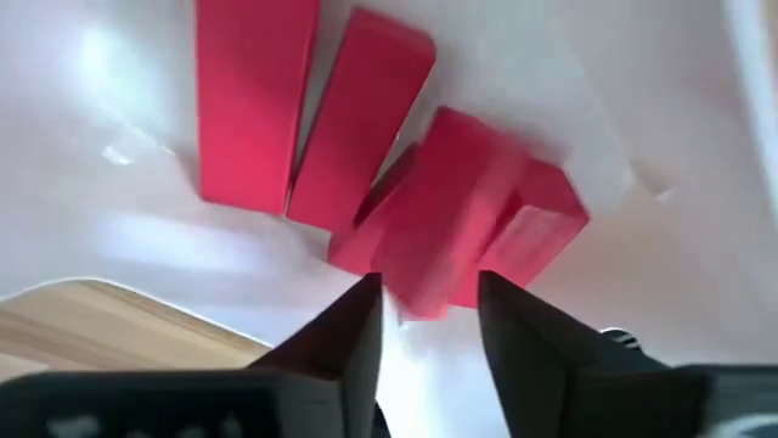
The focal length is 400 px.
### Which side edge of the image is the red block at (255, 32) not nearer to than the red bar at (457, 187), left or right?
right

### To slide the red bar until it touches the red block at (255, 32), which way, right or left, must the red bar be pushed as seen in the image?
left

